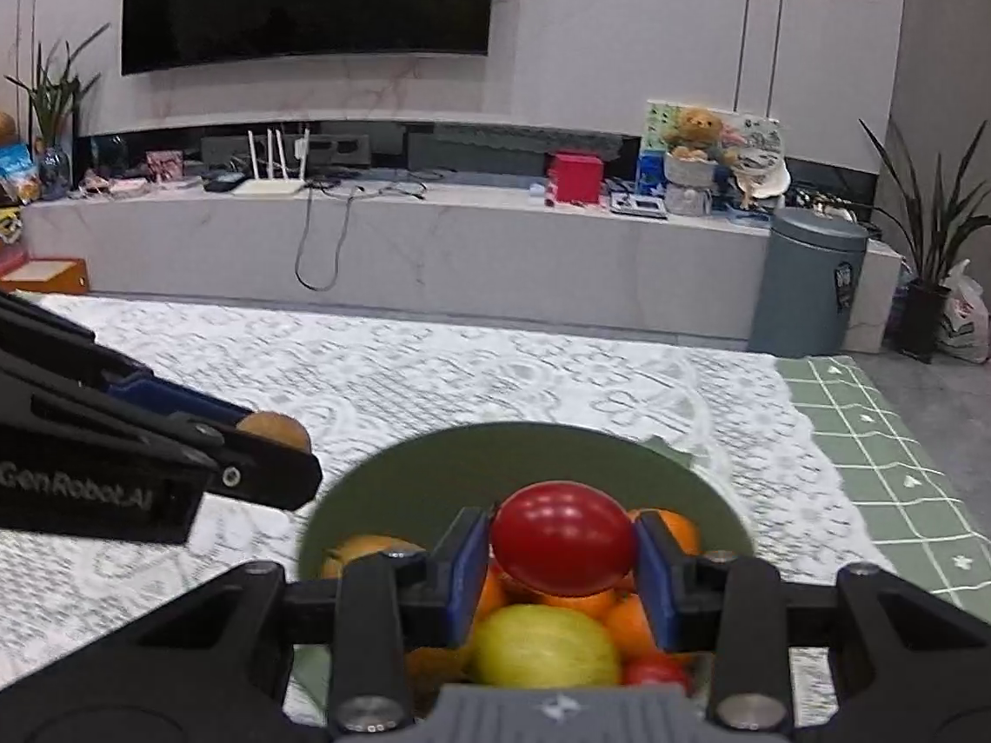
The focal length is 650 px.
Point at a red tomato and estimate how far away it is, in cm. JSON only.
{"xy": [560, 537], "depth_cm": 13.2}
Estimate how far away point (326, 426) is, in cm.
48.2
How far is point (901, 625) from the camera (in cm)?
7.8
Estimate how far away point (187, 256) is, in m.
1.691
